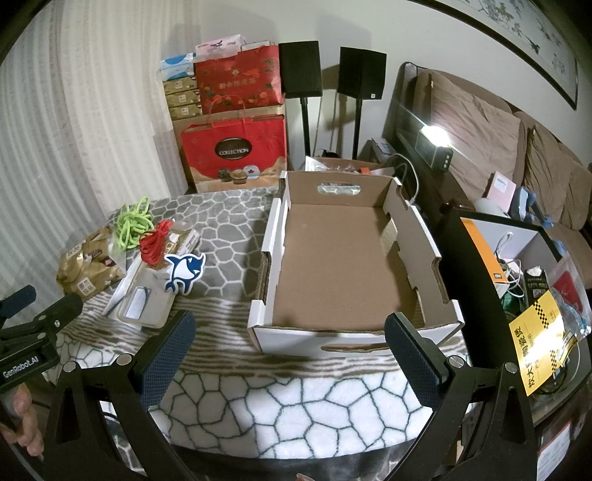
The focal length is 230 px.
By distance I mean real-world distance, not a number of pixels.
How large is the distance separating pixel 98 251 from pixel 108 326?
4.19 inches

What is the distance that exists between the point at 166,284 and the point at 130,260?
0.425ft

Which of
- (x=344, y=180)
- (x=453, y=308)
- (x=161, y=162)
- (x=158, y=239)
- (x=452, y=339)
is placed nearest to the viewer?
(x=453, y=308)

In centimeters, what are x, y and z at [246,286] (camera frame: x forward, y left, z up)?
(26.7, 5.4, -4.9)

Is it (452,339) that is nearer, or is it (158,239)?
(452,339)

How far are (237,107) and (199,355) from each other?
2.363 feet

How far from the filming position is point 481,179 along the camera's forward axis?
0.665m

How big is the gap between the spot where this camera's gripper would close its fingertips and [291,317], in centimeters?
11.1

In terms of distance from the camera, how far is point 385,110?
92.6 centimetres

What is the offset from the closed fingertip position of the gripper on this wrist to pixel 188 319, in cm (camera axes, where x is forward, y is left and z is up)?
(-3.3, 4.9, 0.2)

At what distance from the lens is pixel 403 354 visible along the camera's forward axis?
8.1cm

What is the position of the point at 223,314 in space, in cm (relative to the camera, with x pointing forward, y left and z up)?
(23.9, 7.5, -7.7)

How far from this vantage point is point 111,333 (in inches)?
8.26

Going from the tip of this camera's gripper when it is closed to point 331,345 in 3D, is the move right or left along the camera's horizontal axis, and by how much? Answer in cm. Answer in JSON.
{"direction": "right", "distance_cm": 3.2}

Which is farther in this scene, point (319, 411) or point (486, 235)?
point (486, 235)

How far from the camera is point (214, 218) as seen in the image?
0.363 meters

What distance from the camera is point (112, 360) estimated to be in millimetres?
184

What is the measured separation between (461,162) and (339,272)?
80.9 centimetres

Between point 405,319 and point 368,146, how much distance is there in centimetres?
117.8

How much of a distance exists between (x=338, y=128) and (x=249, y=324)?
112.5 centimetres

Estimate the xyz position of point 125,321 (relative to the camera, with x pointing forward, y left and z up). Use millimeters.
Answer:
(225, 214, -97)

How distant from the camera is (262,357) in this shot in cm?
20.3

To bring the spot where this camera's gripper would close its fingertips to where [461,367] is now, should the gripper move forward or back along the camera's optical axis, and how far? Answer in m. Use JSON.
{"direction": "back", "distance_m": 0.075}

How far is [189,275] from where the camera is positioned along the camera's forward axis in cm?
26.7

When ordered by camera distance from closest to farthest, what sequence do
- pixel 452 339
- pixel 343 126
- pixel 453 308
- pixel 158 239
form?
pixel 453 308 < pixel 452 339 < pixel 158 239 < pixel 343 126

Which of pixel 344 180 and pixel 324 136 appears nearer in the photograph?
pixel 344 180

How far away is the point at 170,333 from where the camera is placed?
79 mm
